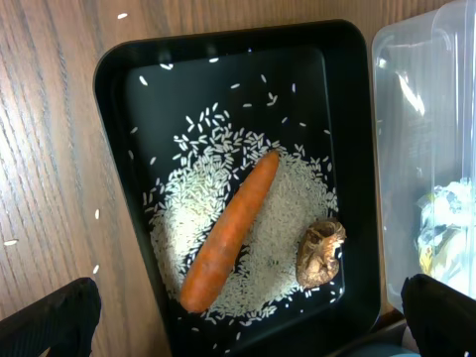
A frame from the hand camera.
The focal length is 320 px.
(1) Compared with the black tray at (310,55), is the carrot further right or left in the photo?
A: left B: right
Solution: A: left
(2) Would you say the carrot is narrower than 0.05m?
A: No B: Yes
Solution: B: Yes
